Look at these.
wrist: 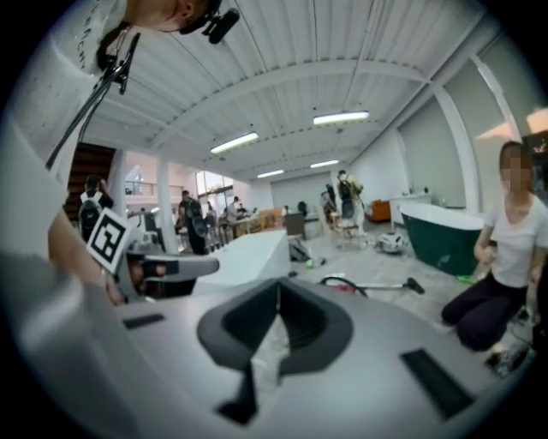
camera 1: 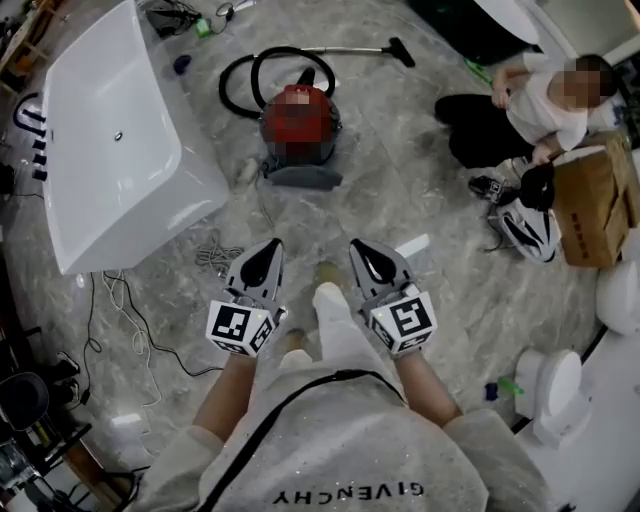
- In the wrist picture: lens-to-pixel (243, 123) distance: 255 centimeters.
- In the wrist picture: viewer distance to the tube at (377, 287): 100 centimeters.
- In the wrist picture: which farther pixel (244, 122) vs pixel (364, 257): Pixel (244, 122).
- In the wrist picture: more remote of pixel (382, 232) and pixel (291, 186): Pixel (291, 186).
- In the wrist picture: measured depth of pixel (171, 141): 233 centimeters.
